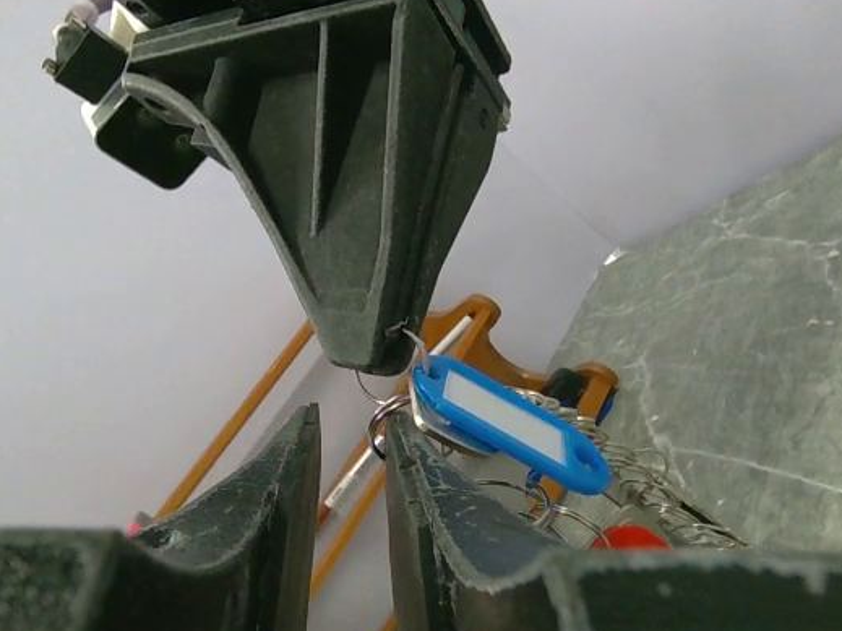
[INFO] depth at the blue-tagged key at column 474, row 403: 13.5 centimeters
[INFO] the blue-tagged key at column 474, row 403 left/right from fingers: right: 2.3 centimeters
